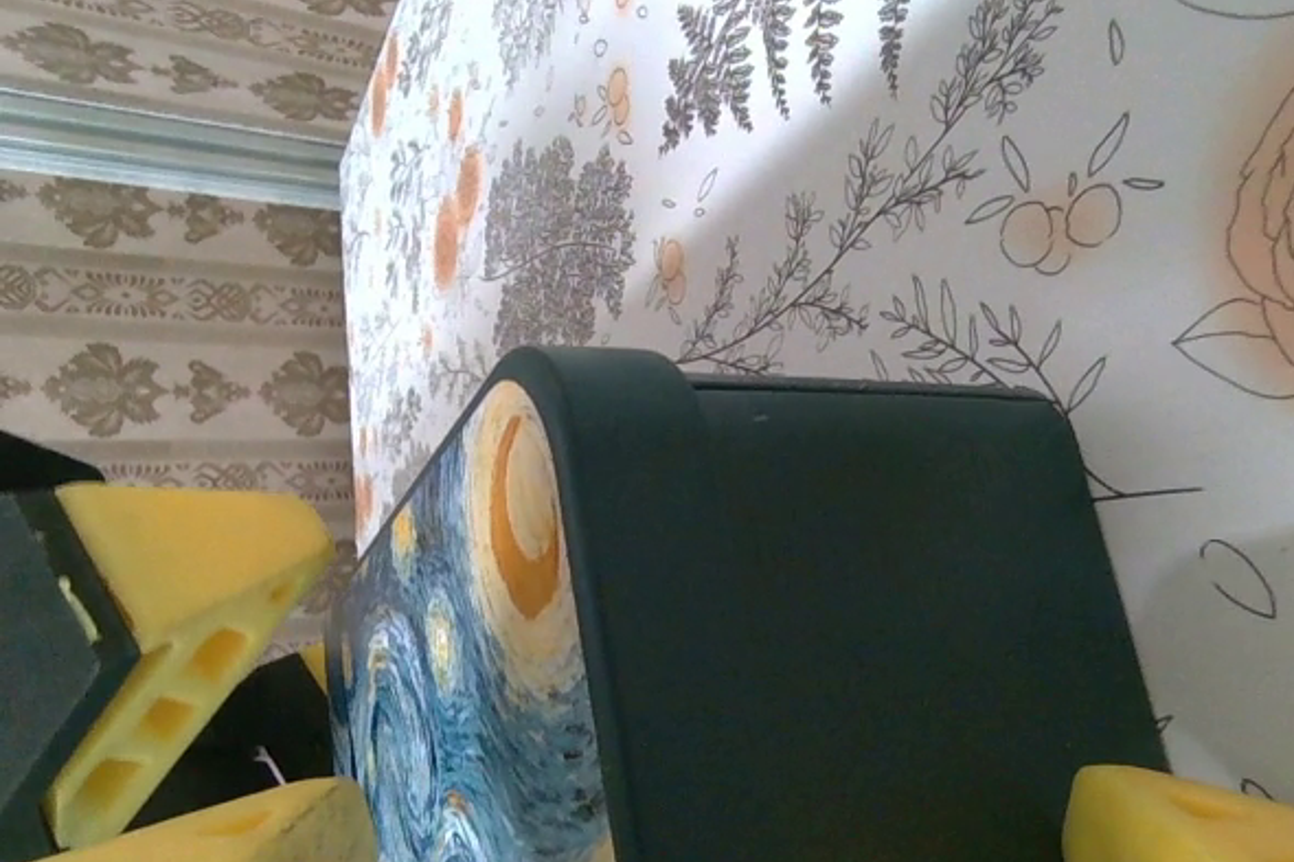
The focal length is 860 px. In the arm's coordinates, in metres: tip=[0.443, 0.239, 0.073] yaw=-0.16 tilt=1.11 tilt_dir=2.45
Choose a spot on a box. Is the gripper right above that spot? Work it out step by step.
Box: at (878, 685)
Where the gripper would land: (719, 812)
Error right in the image ≈ 0.013 m
Error up in the image ≈ 0.014 m
Image right, in the arm's axes = (cos(yaw), sin(yaw)) = (cos(-0.16), sin(-0.16)) = (0.987, -0.159)
Image up, in the arm's axes = (-sin(yaw), cos(yaw)) = (0.159, 0.987)
Move = error right * image right + error up * image up = 0.013 * (0.987, -0.159) + 0.014 * (0.159, 0.987) = (0.015, 0.012) m
Goal = tip + move = (0.443, 0.239) + (0.015, 0.012) = (0.458, 0.251) m
Distance to move = sqrt(0.015^2 + 0.012^2) = 0.019 m
Lined up (within 0.02 m)? 0.019 < 0.02, so yes
